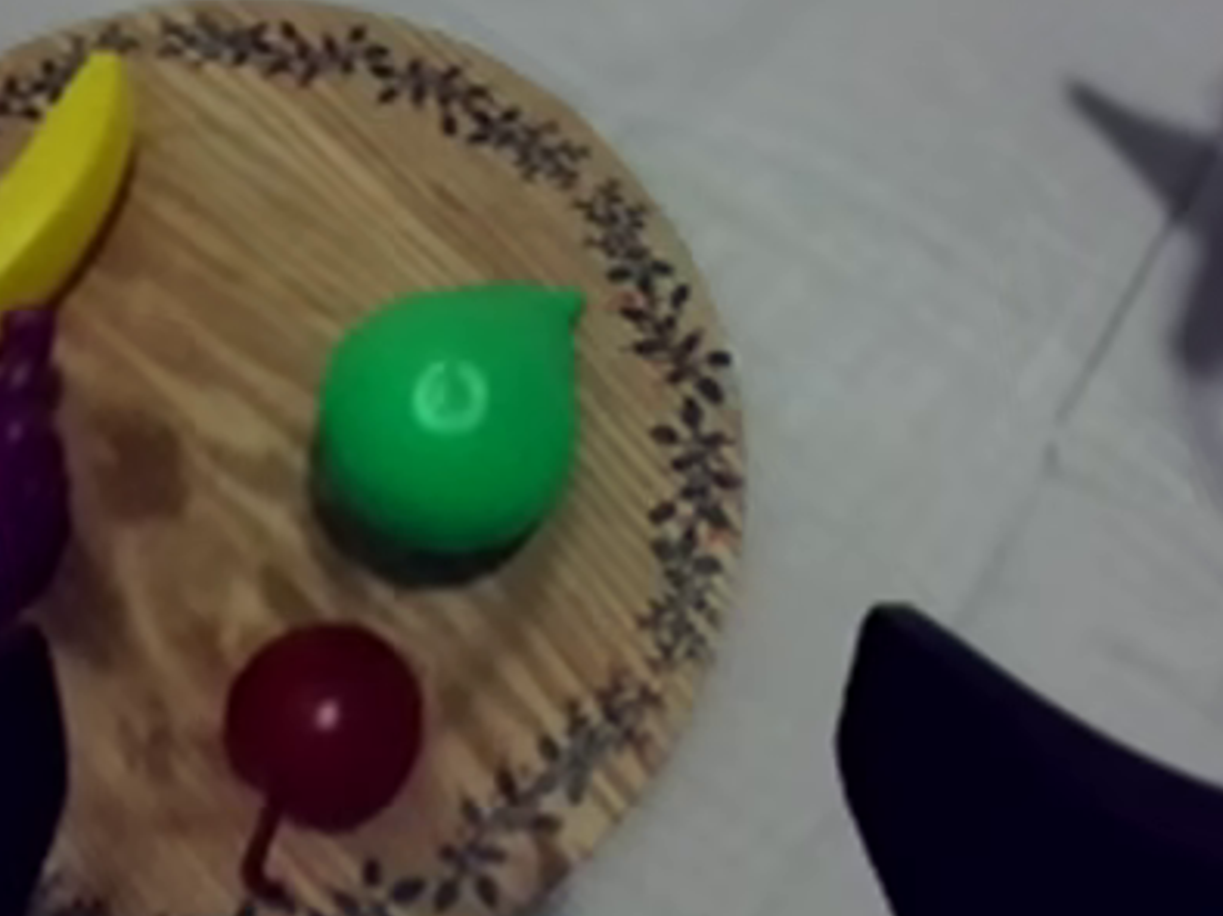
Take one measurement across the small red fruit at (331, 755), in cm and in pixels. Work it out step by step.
Actual size ≈ 4.7 cm
Edges: (235, 768), (420, 744)
Size in the image = √((420 − 235)² + (768 − 744)²) = 187 px
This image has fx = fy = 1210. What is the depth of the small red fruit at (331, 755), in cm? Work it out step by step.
Depth = focal length × actual size ÷ size in the image = 1210 × 4.7 ÷ 187 = 30.4 cm
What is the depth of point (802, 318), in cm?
38.7
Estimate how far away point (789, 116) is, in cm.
42.3
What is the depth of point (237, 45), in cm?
41.2
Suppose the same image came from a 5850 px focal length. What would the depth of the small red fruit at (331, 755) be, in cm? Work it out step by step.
Depth = focal length × actual size ÷ size in the image = 5850 × 4.7 ÷ 187 = 147.0 cm
